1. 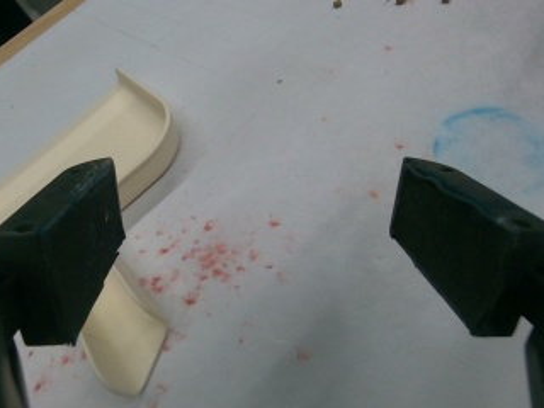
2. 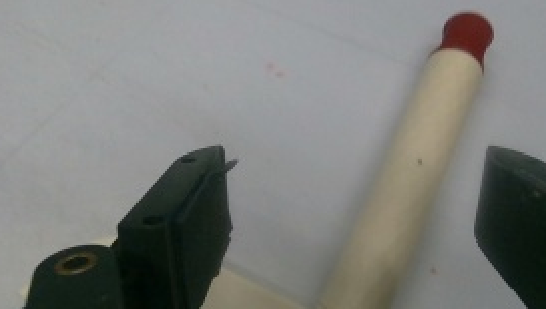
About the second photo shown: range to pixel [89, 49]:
19.9 cm
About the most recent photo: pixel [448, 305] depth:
13.7 cm
